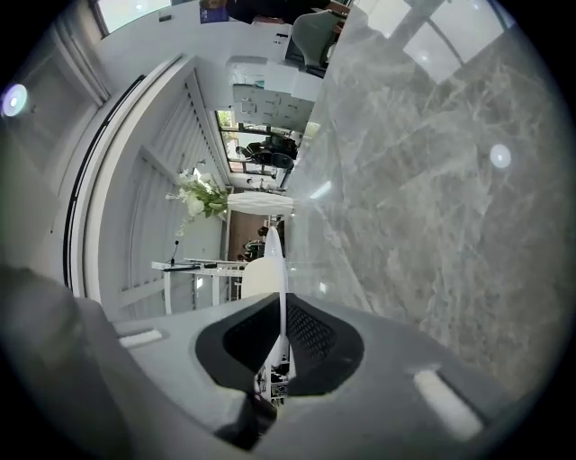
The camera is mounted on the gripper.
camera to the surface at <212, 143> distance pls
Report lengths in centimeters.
344 centimeters
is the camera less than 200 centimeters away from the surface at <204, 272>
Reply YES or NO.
YES
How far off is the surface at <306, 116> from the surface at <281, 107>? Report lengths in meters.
0.55 meters
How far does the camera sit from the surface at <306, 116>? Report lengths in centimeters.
231 centimeters
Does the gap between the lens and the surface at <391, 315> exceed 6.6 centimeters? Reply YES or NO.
YES
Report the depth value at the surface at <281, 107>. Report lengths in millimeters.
2118 millimeters
